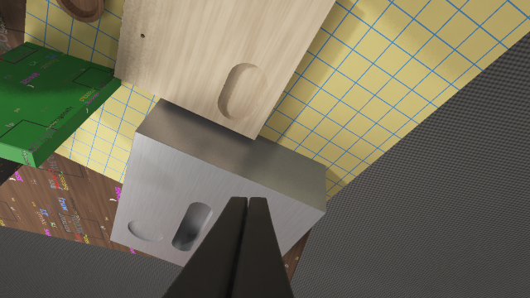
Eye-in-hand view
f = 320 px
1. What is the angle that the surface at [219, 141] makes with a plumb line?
0 deg
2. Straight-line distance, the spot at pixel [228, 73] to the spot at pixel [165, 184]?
14 cm
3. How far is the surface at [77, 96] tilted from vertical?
0 deg
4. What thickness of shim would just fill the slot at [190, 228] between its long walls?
3 cm
